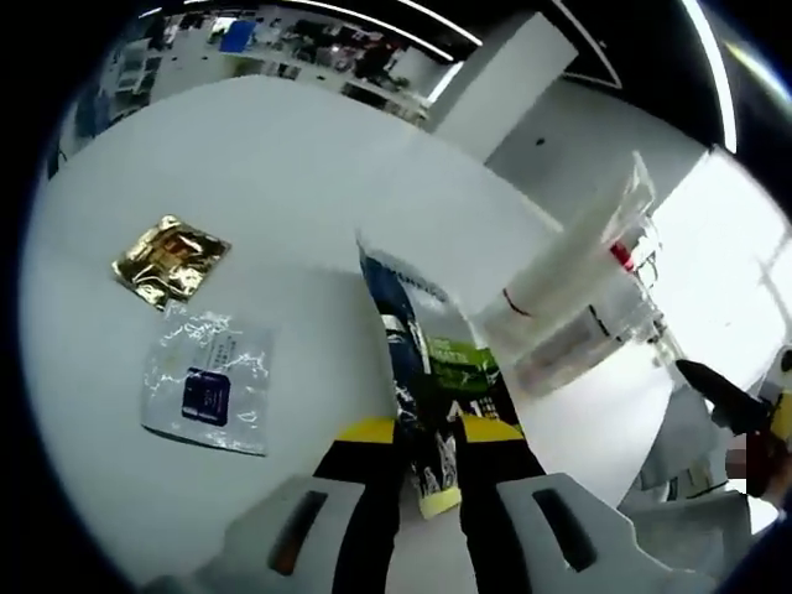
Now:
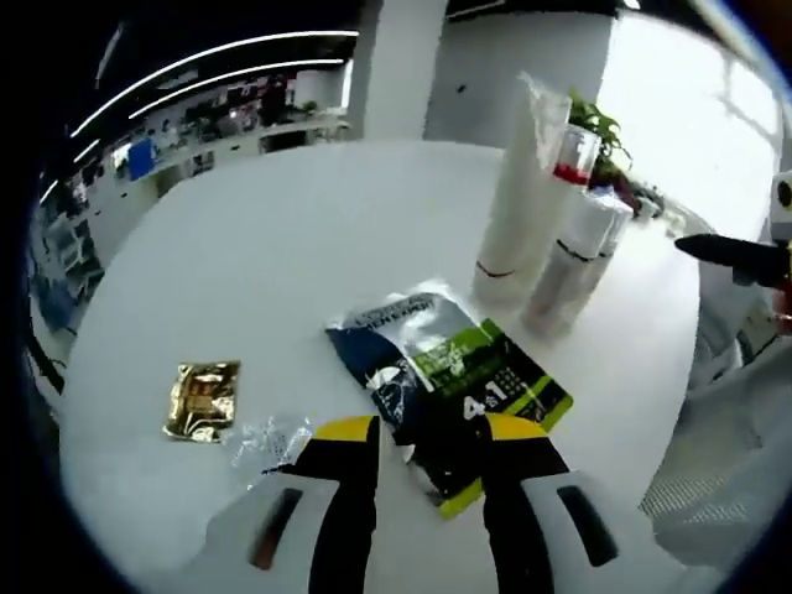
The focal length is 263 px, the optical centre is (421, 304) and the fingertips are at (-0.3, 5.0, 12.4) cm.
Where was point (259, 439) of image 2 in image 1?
[205, 332]
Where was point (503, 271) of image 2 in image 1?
[524, 309]
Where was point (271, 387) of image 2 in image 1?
[249, 288]
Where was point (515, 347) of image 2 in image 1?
[503, 384]
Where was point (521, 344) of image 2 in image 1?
[508, 385]
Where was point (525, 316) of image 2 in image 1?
[523, 362]
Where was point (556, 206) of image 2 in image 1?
[597, 277]
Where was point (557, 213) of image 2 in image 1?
[595, 284]
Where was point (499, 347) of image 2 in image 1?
[486, 376]
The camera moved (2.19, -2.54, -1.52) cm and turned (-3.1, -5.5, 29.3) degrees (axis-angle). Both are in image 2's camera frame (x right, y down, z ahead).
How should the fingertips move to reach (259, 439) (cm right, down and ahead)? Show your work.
Same point in image 1: (205, 332)
Lens distortion: too large to triangulate
Depth by eye ≈ 12.0 cm
Right of the camera ≈ -9.7 cm
Down from the camera ≈ 8.1 cm
From the fingertips = (right, down, depth) - fingertips = (-9.7, 8.1, 12.0) - (-0.3, 5.0, 12.4) = (-9.4, 3.1, -0.4) cm
Between the fingers? no
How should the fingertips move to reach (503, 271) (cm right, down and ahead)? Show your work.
Same point in image 1: (524, 309)
Lens distortion: small
Without the rotation = (524, 309) rotated by (3.1, 5.5, -29.3) degrees = (539, 235)
Disparity in x = 539 - 503 = 36 px
Pixels from centre = 539 - 421 = 118 px
Depth = (focal length · move right - pixels from centre · move ahead) / disparity = (263 · 2.19 - 118 · (-1.52)) / 36 = (575.97 - (-179.36)) / 36 = 755.33 / 36 = 21.0 cm
Right of the camera ≈ 6.8 cm
Down from the camera ≈ -2.8 cm
From the fingertips = (right, down, depth) - fingertips = (6.8, -2.8, 21.0) - (-0.3, 5.0, 12.4) = (7.1, -7.8, 8.6) cm
Between the fingers? no
